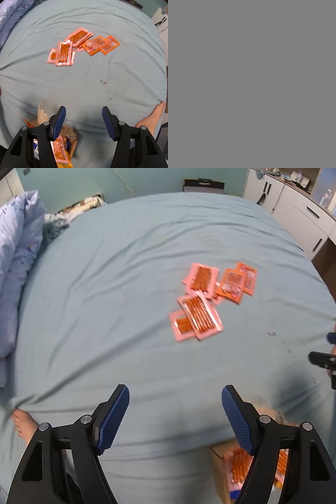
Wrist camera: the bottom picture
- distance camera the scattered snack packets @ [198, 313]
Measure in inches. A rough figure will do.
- 13in from the camera.
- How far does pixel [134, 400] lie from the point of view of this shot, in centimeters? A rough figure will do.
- About 27cm.
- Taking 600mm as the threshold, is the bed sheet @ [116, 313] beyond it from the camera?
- No
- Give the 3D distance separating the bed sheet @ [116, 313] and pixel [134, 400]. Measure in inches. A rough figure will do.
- approx 7in
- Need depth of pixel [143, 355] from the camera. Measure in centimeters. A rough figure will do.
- It's 30cm away.
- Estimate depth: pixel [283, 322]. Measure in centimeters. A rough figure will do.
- Depth: 32cm.
